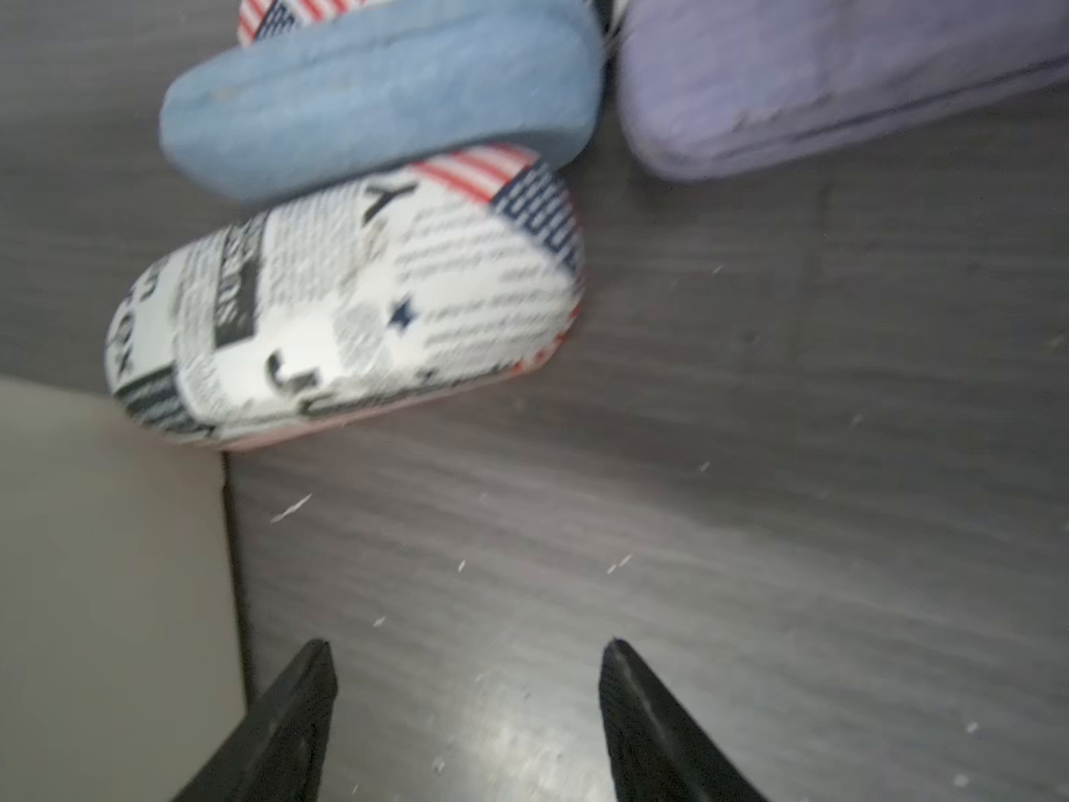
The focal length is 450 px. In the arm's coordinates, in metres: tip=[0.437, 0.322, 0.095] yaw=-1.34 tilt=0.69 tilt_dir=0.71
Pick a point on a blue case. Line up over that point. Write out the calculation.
Blue case: pixel (375, 91)
Where the gripper would land: (546, 582)
Gap right in the picture ~ -0.036 m
Gap up in the picture ~ 0.140 m
Picture right, in the arm's axes = (cos(yaw), sin(yaw)) = (cos(-1.34), sin(-1.34)) = (0.229, -0.973)
Picture up, in the arm's axes = (-sin(yaw), cos(yaw)) = (0.973, 0.229)
Move = gap right * picture right + gap up * picture up = -0.036 * (0.229, -0.973) + 0.140 * (0.973, 0.229) = (0.128, 0.067) m
Target = tip + move = (0.437, 0.322) + (0.128, 0.067) = (0.565, 0.389) m
Distance to move = sqrt(0.128**2 + 0.067**2) = 0.144 m
Lined up before moving (within 0.02 m)? 0.144 >= 0.02, so no
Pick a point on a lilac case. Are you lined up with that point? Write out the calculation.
Lilac case: pixel (829, 75)
Where the gripper would land: (546, 582)
Gap right in the picture ~ 0.083 m
Gap up in the picture ~ 0.130 m
Picture right, in the arm's axes = (cos(yaw), sin(yaw)) = (cos(-1.34), sin(-1.34)) = (0.229, -0.973)
Picture up, in the arm's axes = (-sin(yaw), cos(yaw)) = (0.973, 0.229)
Move = gap right * picture right + gap up * picture up = 0.083 * (0.229, -0.973) + 0.130 * (0.973, 0.229) = (0.145, -0.051) m
Target = tip + move = (0.437, 0.322) + (0.145, -0.051) = (0.582, 0.271) m
Distance to move = sqrt(0.145**2 + (-0.051)**2) = 0.154 m
Lined up (within 0.02 m)? 0.154 >= 0.02, so no
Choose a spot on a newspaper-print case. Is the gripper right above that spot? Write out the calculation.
Newspaper-print case: pixel (341, 305)
Where the gripper would land: (546, 582)
Gap right in the picture ~ -0.038 m
Gap up in the picture ~ 0.077 m
Picture right, in the arm's axes = (cos(yaw), sin(yaw)) = (cos(-1.34), sin(-1.34)) = (0.229, -0.973)
Picture up, in the arm's axes = (-sin(yaw), cos(yaw)) = (0.973, 0.229)
Move = gap right * picture right + gap up * picture up = -0.038 * (0.229, -0.973) + 0.077 * (0.973, 0.229) = (0.066, 0.055) m
Target = tip + move = (0.437, 0.322) + (0.066, 0.055) = (0.503, 0.377) m
Distance to move = sqrt(0.066**2 + 0.055**2) = 0.086 m
Lined up (within 0.02 m)? 0.086 >= 0.02, so no
